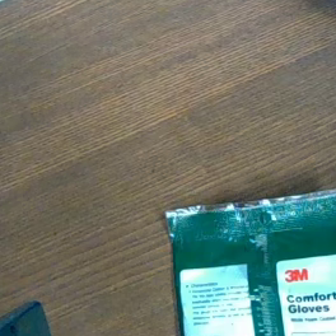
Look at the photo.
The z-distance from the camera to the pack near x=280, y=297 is 26.7 centimeters.
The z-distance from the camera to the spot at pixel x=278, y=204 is 27.7 centimeters.
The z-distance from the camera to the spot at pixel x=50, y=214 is 33.6 centimeters.
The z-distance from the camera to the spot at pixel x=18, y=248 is 33.6 centimeters.
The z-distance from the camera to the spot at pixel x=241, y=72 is 32.3 centimeters.
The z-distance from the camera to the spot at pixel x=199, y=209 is 30.1 centimeters.
